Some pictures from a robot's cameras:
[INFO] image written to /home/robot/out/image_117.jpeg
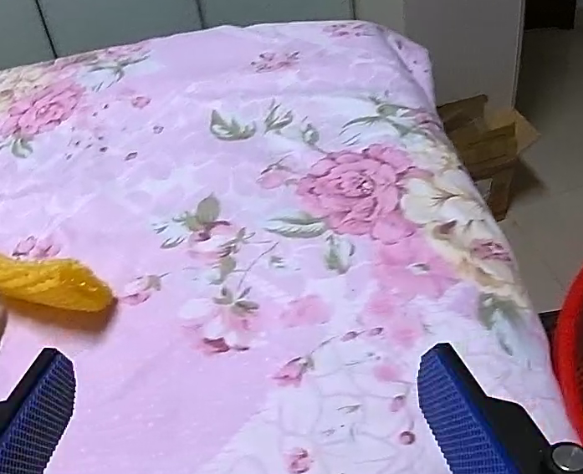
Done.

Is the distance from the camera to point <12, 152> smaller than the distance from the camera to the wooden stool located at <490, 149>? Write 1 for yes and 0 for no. 1
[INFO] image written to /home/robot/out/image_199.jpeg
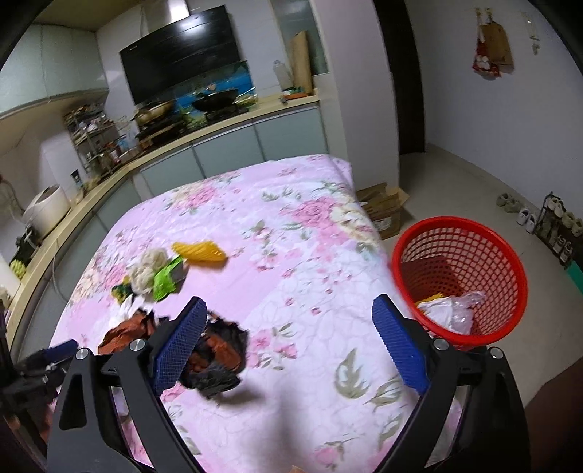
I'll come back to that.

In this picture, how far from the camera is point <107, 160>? About 1050 mm.
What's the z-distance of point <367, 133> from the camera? About 972 mm.
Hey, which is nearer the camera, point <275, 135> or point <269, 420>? Point <269, 420>.
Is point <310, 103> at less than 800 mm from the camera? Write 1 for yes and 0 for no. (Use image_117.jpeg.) 1
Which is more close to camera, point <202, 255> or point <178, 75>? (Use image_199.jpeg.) Point <202, 255>.
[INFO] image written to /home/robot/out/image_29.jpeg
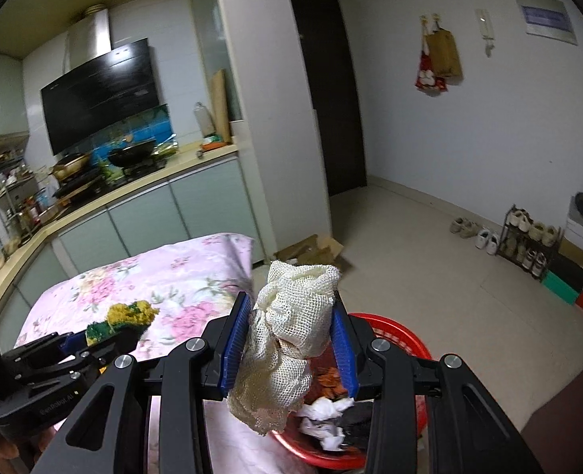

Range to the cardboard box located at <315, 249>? About 1251 mm.
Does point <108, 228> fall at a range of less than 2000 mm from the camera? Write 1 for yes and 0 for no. 1
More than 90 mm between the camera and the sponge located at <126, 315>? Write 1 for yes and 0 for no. 1
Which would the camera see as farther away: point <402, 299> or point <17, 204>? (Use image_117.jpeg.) Point <17, 204>.
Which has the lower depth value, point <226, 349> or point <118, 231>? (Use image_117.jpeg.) Point <226, 349>.
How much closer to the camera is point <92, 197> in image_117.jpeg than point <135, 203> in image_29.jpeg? 724 mm.
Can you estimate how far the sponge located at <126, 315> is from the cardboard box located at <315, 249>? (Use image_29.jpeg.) About 1130 mm.
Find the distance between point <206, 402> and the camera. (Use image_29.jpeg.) About 212 mm.
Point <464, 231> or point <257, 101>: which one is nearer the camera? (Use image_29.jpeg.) Point <257, 101>.
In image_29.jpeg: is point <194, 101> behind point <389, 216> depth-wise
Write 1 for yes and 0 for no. 0
